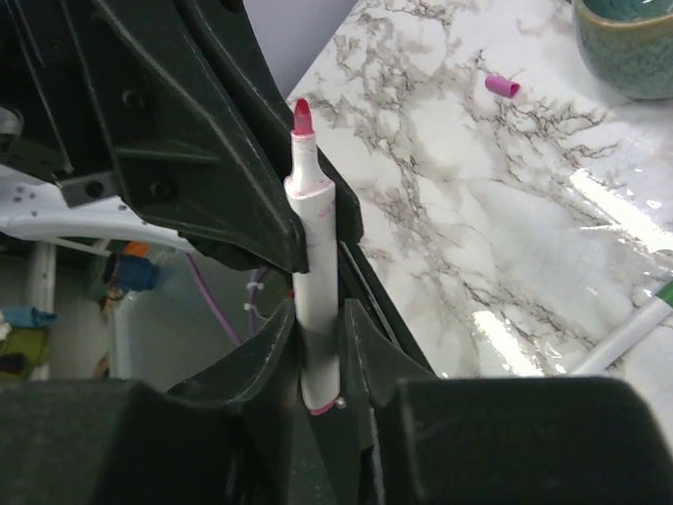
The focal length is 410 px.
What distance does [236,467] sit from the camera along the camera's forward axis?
0.207 ft

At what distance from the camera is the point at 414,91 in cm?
44.7

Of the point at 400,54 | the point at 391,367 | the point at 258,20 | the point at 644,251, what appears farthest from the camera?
the point at 258,20

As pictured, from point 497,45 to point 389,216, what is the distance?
190 mm

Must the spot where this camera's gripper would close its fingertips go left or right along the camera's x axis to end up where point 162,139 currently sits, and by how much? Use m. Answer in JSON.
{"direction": "left", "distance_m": 0.051}

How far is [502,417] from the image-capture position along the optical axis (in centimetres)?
3.2

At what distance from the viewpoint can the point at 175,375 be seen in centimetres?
64.1

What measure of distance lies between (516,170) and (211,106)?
0.300 metres

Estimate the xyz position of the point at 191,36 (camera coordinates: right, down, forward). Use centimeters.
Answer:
(-4.0, -5.9, 11.1)

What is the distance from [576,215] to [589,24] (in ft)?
0.411

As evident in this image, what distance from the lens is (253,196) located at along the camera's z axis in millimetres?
108

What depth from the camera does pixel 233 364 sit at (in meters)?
0.086

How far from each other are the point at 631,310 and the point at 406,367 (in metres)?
0.253

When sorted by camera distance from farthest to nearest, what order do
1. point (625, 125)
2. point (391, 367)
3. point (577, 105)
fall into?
point (577, 105), point (625, 125), point (391, 367)

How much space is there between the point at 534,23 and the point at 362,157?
208 millimetres

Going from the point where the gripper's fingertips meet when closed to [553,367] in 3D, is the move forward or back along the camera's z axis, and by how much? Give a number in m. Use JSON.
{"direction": "forward", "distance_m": 0.139}

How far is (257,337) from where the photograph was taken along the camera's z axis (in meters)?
0.103

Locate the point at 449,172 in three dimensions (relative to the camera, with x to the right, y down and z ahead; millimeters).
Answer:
(104, -78, 389)

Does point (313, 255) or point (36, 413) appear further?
point (313, 255)

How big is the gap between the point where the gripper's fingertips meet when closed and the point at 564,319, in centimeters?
22.0

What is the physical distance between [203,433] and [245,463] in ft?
0.076

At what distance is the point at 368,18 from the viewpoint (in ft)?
1.756

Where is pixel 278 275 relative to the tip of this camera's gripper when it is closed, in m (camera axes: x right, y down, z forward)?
(-0.072, 0.006, 0.382)

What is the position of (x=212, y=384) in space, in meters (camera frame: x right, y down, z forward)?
(-0.023, 0.023, 0.074)

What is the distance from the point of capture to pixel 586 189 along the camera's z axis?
302 millimetres

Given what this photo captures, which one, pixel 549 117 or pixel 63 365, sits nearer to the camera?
pixel 549 117

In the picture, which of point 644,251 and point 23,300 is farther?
point 23,300
